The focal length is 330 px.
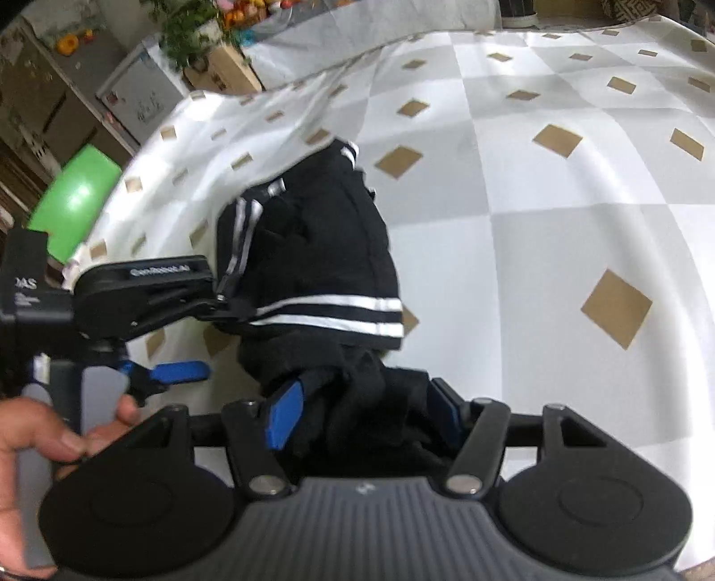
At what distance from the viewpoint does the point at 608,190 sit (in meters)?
0.220

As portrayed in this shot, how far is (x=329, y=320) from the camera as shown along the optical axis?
0.661 feet

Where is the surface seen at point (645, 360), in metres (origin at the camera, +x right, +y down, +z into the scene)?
(0.179, 0.034, 0.155)

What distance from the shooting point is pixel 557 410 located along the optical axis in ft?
0.277

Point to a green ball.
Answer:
[76, 201]

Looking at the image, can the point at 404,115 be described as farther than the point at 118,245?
No

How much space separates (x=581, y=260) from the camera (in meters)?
0.207

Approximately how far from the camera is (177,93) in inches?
50.06

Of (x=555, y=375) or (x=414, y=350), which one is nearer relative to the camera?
(x=555, y=375)

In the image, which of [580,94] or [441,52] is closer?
[580,94]

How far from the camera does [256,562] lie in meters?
0.036

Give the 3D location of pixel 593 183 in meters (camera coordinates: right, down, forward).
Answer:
(0.201, -0.110, 0.228)

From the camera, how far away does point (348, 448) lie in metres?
0.140

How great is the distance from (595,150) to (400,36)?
1.427m

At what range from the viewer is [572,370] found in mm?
177

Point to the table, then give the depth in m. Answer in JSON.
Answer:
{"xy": [559, 215], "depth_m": 0.230}

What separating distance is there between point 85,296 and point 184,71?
1.801 meters

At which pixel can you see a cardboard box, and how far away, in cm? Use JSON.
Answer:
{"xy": [224, 72], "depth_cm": 121.9}

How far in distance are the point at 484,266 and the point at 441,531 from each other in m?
0.219

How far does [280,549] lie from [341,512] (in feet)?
0.043
